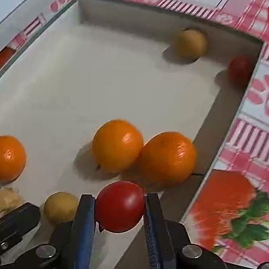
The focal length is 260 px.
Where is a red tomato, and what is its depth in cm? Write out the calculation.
Pixel: (119, 206)
Endpoints: (120, 181), (120, 233)
Span in pixels = 233 − 181 = 52 px
Real span ≈ 2.4 cm
Depth = focal length × real span / span in pixels = 260 × 2.4 / 52 = 12.0 cm
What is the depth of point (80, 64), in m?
0.254
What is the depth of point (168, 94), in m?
0.212
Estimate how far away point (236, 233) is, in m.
0.149
